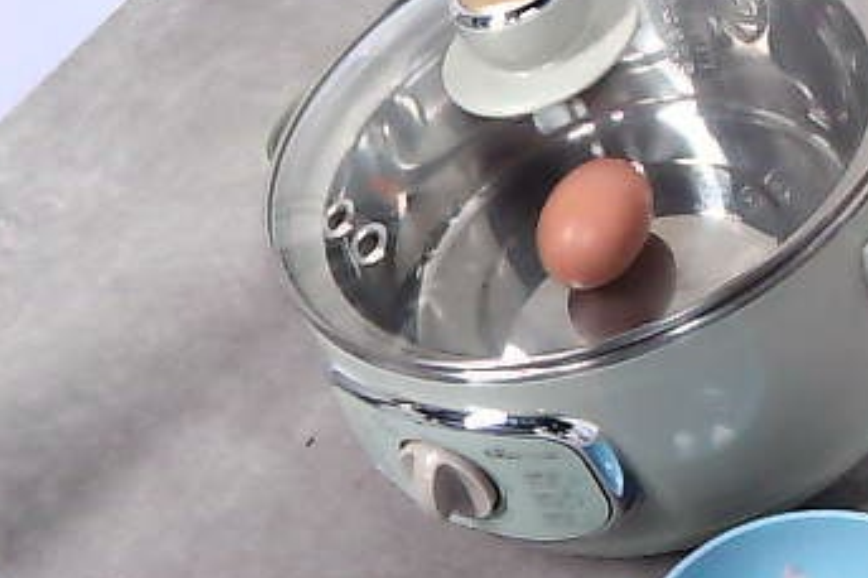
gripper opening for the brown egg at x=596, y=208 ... 43 mm
